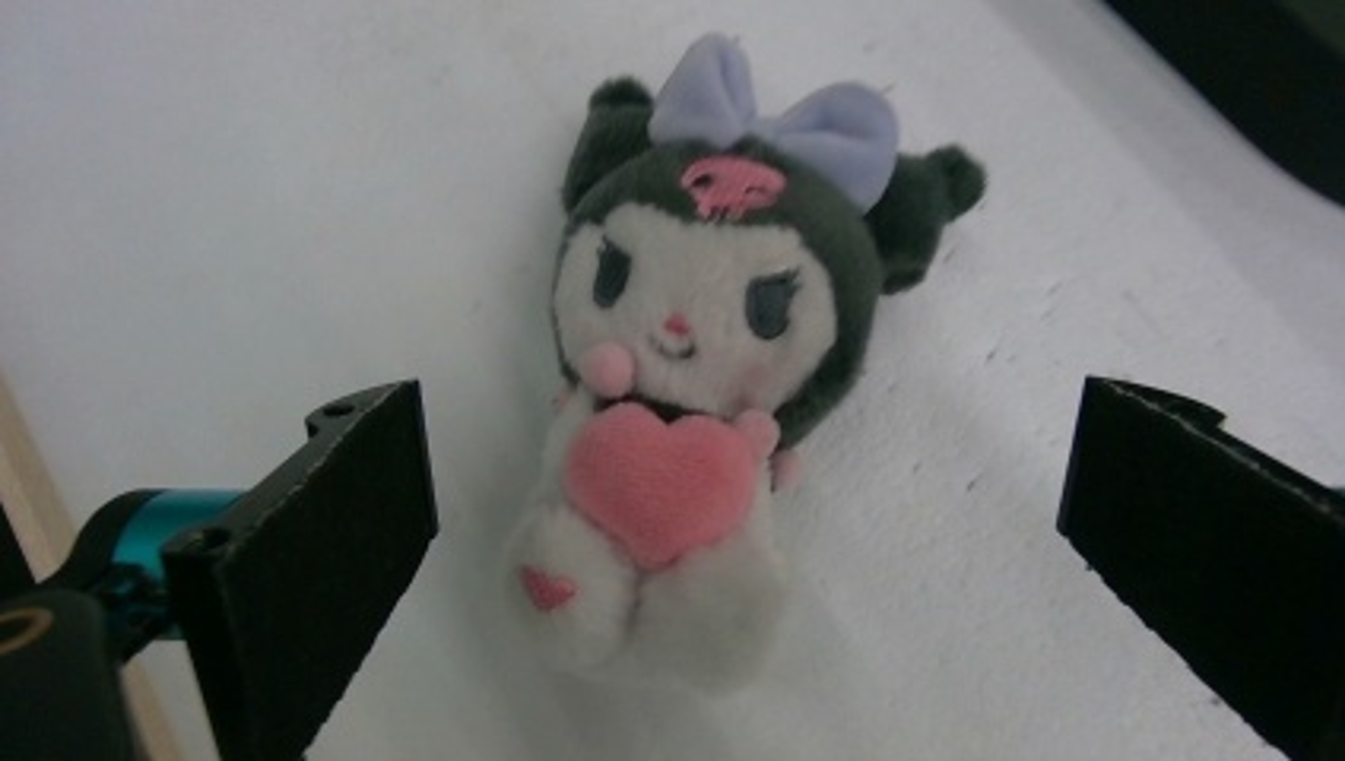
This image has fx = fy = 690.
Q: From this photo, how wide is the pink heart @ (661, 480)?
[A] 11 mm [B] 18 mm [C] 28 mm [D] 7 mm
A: [C] 28 mm
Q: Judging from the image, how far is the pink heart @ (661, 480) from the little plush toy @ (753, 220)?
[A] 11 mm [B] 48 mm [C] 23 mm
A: [B] 48 mm
